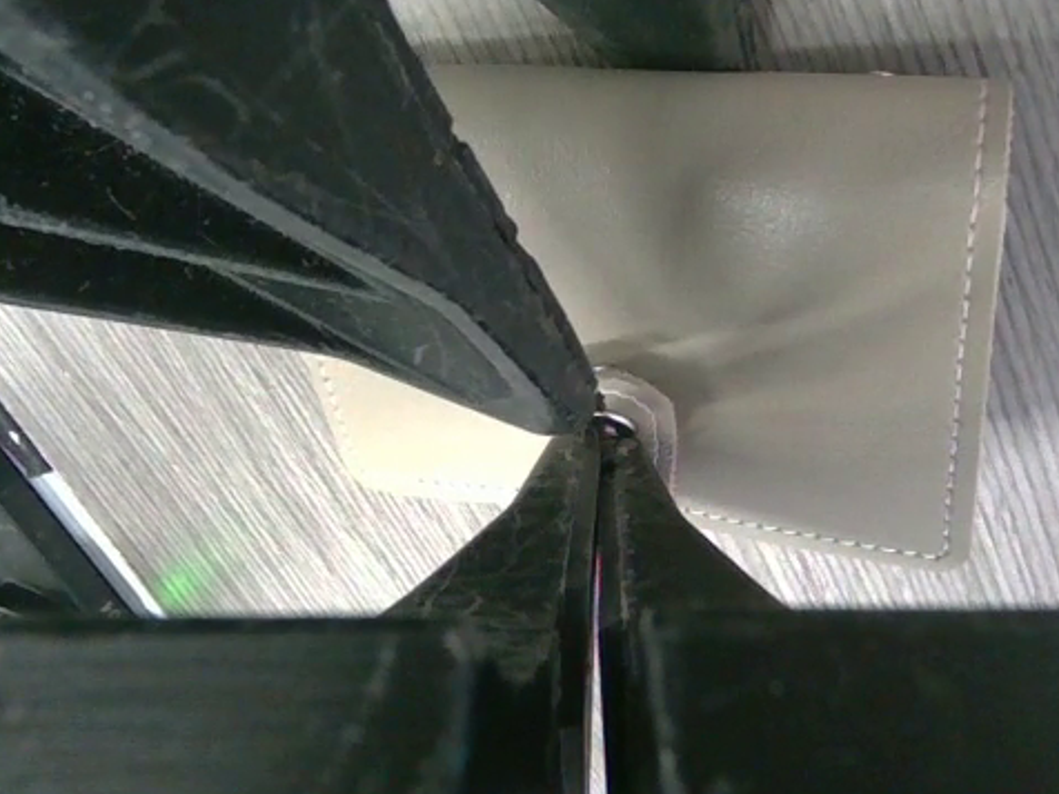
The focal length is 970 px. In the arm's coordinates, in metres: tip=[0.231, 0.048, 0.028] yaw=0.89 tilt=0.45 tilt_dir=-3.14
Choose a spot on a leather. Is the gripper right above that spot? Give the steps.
Leather: pixel (757, 212)
Spot straight below the gripper: (642, 368)
Gap right in the picture ~ 0.021 m
Gap up in the picture ~ 0.043 m
Picture right, in the arm's axes = (cos(yaw), sin(yaw)) = (cos(0.89), sin(0.89)) = (0.629, 0.777)
Picture up, in the arm's axes = (-sin(yaw), cos(yaw)) = (-0.777, 0.629)
Move = gap right * picture right + gap up * picture up = 0.021 * (0.629, 0.777) + 0.043 * (-0.777, 0.629) = (-0.020, 0.043) m
Target = tip + move = (0.231, 0.048) + (-0.020, 0.043) = (0.211, 0.091) m
Length of the move = sqrt((-0.020)**2 + 0.043**2) = 0.047 m
Lined up (within 0.02 m)? 0.047 >= 0.02, so no
